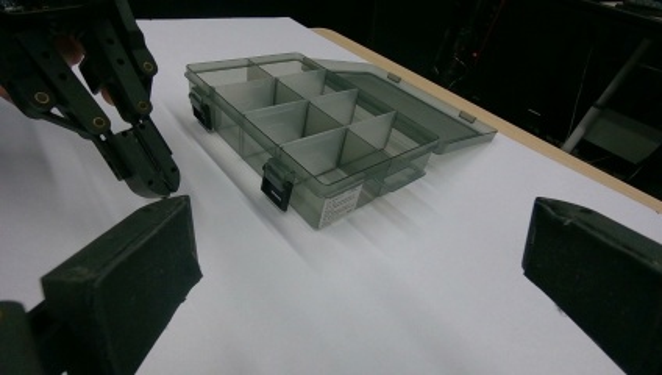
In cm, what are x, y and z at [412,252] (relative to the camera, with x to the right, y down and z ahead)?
(5.7, 4.5, 23.3)

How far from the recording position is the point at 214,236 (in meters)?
0.214

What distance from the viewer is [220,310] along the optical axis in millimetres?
178

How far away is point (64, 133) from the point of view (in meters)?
0.267

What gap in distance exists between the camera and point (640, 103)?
1.397 meters

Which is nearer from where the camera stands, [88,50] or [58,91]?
[58,91]

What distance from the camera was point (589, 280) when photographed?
72 millimetres

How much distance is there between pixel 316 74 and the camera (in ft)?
1.139

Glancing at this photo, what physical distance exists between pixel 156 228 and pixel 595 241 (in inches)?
3.54

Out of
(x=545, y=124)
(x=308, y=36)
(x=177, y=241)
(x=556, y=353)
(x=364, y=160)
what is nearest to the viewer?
(x=177, y=241)

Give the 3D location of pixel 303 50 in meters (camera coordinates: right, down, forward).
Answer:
(-0.040, -0.203, 0.505)

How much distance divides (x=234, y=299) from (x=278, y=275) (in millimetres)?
28

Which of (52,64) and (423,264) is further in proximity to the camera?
(423,264)

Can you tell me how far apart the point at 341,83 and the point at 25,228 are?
0.893 feet

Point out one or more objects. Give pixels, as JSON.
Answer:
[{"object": "box", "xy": [313, 127]}]

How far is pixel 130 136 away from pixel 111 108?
17.2cm

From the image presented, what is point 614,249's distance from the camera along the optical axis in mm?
66

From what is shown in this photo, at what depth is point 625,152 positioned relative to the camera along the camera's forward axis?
4.358 feet
